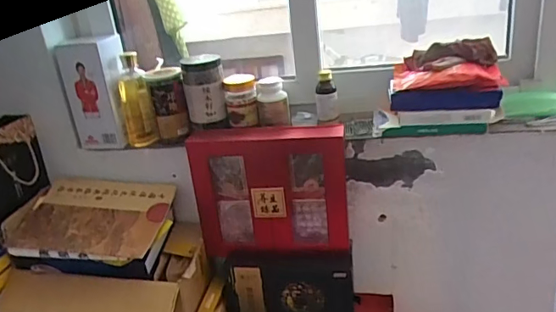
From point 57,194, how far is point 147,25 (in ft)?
1.878

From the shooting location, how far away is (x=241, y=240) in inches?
42.13

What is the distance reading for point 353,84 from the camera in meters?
1.143

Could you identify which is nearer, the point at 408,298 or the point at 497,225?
the point at 497,225

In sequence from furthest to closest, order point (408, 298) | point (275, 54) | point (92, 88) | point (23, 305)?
point (275, 54)
point (408, 298)
point (92, 88)
point (23, 305)

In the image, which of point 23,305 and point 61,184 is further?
point 61,184

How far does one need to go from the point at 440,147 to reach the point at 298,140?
28.9 centimetres

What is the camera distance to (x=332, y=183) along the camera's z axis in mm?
1021

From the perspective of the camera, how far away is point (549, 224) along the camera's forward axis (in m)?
1.038

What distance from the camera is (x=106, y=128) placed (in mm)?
1081

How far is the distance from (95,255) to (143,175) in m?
0.238

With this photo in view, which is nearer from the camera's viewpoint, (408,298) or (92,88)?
(92,88)

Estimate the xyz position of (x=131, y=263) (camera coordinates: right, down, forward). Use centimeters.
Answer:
(-28.7, 21.0, 94.8)

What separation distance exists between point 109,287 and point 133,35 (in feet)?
2.510

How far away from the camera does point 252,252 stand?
107.8 cm

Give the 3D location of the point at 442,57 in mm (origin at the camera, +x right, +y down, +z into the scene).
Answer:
(327, -197, 964)

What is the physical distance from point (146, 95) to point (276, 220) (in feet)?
1.293

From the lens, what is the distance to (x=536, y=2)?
2.926ft

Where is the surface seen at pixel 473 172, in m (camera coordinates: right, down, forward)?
(0.396, 0.033, 0.979)

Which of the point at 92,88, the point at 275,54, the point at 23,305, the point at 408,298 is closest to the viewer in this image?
the point at 23,305

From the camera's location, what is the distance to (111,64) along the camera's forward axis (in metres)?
1.077

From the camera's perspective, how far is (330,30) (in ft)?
7.307

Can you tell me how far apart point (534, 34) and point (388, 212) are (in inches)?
17.92
